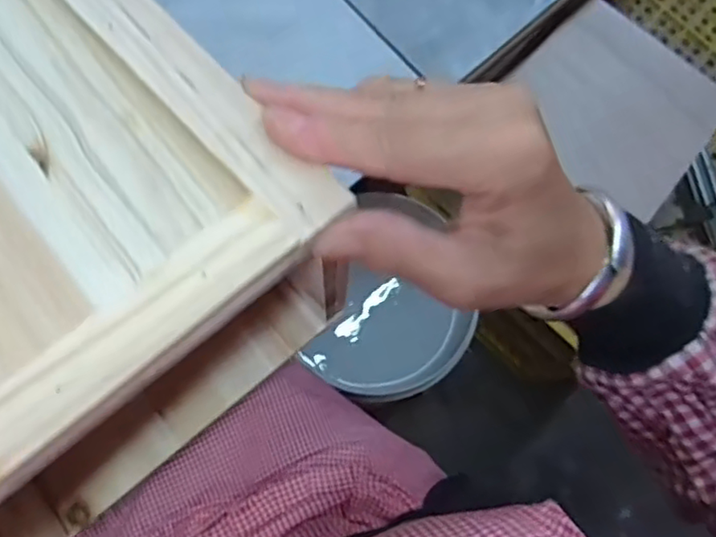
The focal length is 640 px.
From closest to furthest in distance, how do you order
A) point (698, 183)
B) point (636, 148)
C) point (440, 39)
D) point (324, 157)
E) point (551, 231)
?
point (324, 157), point (551, 231), point (440, 39), point (636, 148), point (698, 183)

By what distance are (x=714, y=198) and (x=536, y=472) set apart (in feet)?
1.830

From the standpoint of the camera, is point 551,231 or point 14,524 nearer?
point 551,231

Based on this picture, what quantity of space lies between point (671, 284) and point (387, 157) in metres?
0.146

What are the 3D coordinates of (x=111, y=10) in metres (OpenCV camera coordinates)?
(-0.096, -0.100, 0.241)

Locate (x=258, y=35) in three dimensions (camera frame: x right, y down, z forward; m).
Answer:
(-0.083, -0.191, 0.520)

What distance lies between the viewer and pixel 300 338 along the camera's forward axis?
0.430 m

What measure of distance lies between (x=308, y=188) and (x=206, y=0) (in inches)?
14.49

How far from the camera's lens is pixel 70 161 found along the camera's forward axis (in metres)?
0.234

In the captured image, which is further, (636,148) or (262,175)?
(636,148)

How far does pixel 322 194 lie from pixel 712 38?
39.72 inches

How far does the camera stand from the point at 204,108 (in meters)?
0.230

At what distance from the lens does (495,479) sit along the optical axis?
3.997ft

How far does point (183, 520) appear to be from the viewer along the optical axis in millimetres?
516

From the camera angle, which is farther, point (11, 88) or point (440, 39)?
point (440, 39)

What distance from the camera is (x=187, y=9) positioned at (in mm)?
515

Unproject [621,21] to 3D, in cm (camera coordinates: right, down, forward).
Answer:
(26.7, -25.2, 67.4)

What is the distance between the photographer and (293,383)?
1.945 ft

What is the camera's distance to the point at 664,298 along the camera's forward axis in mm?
281

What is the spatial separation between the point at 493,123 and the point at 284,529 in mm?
370

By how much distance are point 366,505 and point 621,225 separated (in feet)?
1.027

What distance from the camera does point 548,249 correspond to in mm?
246

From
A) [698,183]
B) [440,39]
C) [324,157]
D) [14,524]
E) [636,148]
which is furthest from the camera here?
[698,183]
